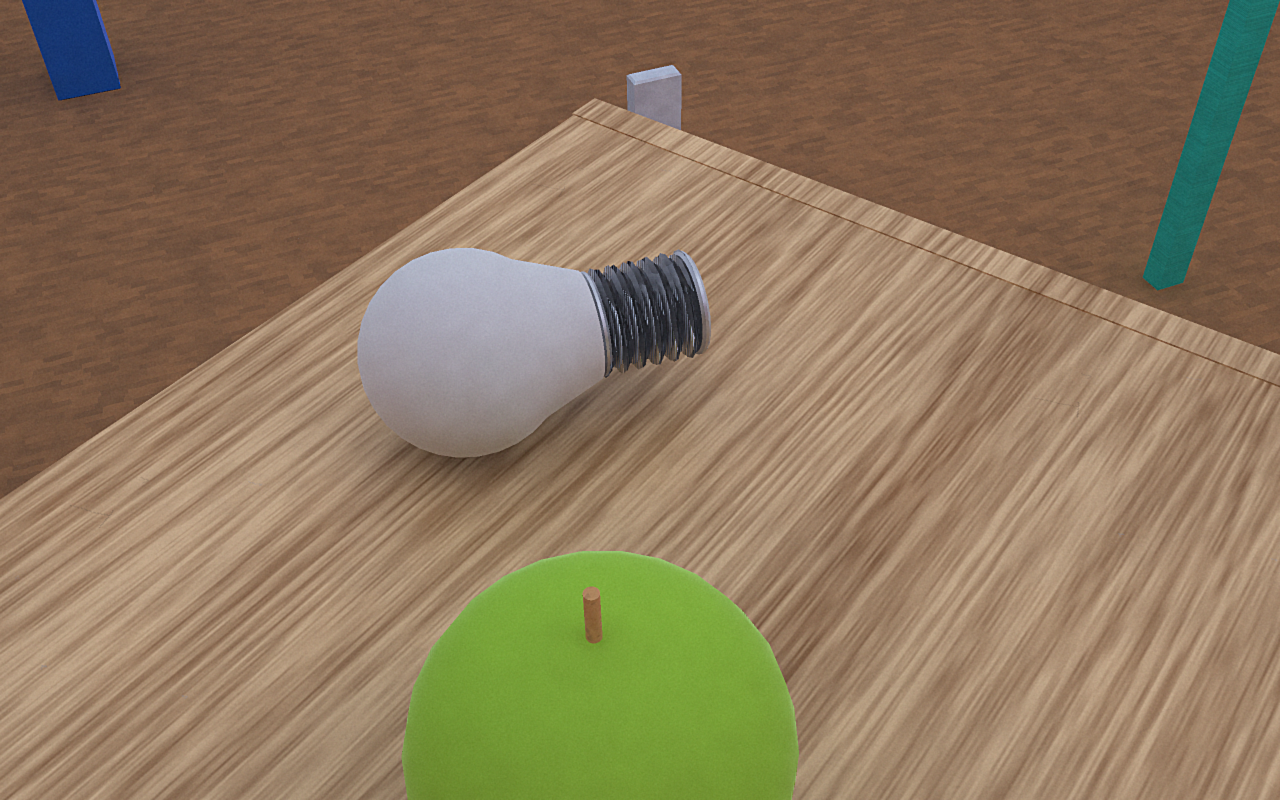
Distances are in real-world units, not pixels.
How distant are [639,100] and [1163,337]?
203.2 cm

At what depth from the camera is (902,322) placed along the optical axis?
33.5 cm

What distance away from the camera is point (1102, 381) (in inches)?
12.47

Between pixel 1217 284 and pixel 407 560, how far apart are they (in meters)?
2.761

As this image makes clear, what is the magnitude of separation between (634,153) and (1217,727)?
234 mm

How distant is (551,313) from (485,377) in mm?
22

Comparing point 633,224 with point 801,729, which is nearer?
point 801,729

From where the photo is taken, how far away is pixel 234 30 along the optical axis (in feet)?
11.911

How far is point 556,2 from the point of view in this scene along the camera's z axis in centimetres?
372.7

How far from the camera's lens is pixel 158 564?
0.913 ft

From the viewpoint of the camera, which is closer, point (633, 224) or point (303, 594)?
point (303, 594)

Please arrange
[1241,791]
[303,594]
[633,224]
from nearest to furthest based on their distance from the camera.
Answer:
[1241,791] → [303,594] → [633,224]

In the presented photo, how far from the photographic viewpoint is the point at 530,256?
35.8 cm

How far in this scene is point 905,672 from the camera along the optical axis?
0.836 feet

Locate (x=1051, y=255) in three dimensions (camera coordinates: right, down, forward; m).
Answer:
(0.897, -0.315, 2.796)

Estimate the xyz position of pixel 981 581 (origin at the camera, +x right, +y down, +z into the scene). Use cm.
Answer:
(7.2, 3.8, 27.1)

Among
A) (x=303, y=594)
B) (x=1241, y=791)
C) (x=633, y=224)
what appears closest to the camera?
(x=1241, y=791)

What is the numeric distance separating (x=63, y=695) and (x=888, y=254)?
23.2 cm

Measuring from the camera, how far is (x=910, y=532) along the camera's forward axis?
0.924 feet

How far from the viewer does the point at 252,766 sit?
0.793 ft

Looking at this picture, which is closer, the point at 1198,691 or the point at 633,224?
the point at 1198,691

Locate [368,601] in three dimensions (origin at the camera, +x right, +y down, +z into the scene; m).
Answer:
(-0.057, 0.042, 0.270)

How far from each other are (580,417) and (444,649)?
116mm
